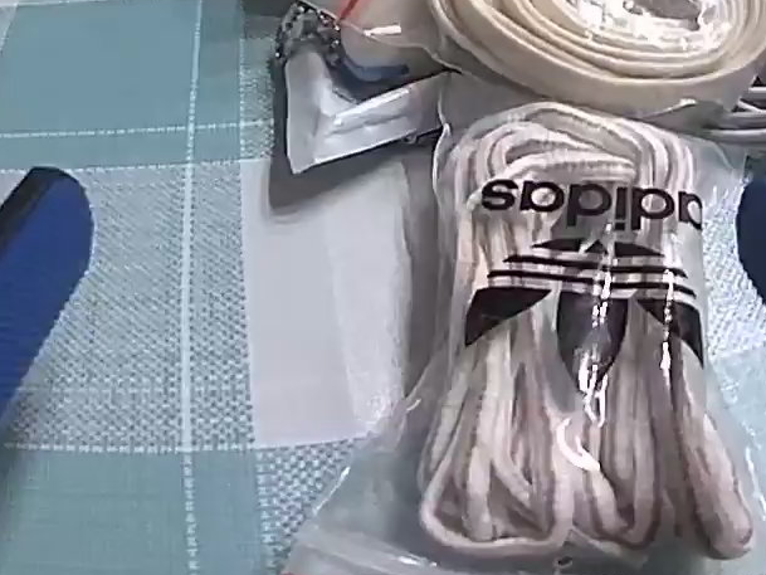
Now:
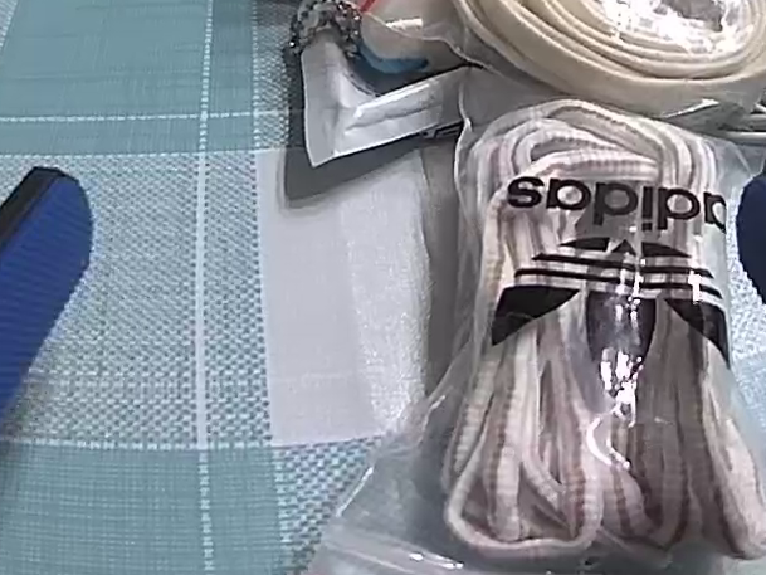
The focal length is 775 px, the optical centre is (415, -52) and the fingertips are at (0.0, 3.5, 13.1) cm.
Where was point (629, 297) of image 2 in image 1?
[602, 297]
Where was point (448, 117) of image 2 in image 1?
[428, 123]
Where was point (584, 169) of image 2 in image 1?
[558, 170]
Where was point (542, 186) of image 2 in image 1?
[516, 189]
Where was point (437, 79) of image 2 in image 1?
[416, 86]
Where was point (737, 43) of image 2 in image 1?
[714, 41]
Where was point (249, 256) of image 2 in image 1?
[234, 264]
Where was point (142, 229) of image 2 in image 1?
[131, 240]
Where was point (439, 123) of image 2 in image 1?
[419, 129]
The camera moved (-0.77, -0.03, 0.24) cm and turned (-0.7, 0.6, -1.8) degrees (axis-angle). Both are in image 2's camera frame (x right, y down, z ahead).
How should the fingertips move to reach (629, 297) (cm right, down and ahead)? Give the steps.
Match in image 1: (602, 297)
Lens distortion: too large to triangulate
Estimated depth: about 11.5 cm
Right of the camera: about 3.5 cm
Down from the camera: about 5.8 cm
From the fingertips = (right, down, depth) - fingertips = (3.5, 5.8, 11.5) - (0.0, 3.5, 13.1) = (3.5, 2.3, -1.6) cm
Between the fingers? maybe
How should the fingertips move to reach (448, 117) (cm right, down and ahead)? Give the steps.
Match in image 1: (428, 123)
Lens distortion: small
With the camera's turn undone = (428, 123) rotated by (0.7, -0.6, 1.8) degrees = (415, 113)
Parallax in x = 415 - 448 = -33 px
Pixels from centre = 415 - 415 = 0 px
Depth = (focal length * move right - pixels from centre * move ahead) / parallax = (775 * (-0.77) - 0 * 0.24) / (-33) = (-596.75 - 0) / (-33) = -596.75 / (-33) = 18.1 cm
Right of the camera = (x - centre x) * depth / focal length = (448 - 415) * 18.1 / 775 = 0.8 cm
Down from the camera = (y - centre y) * depth / focal length = (117 - (-52)) * 18.1 / 775 = 3.9 cm
From the fingertips = (right, down, depth) - fingertips = (0.8, 3.9, 18.1) - (0.0, 3.5, 13.1) = (0.8, 0.4, 5.0) cm
Between the fingers? no
